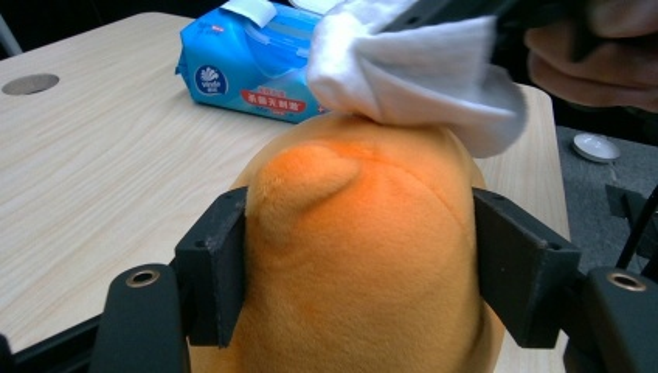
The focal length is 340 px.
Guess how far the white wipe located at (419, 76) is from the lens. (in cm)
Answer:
8
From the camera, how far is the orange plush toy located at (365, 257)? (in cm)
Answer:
7
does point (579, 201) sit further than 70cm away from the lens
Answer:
Yes.
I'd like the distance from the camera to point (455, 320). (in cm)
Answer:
7
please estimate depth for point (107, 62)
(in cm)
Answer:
40
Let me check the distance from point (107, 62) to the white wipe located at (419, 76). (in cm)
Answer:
44
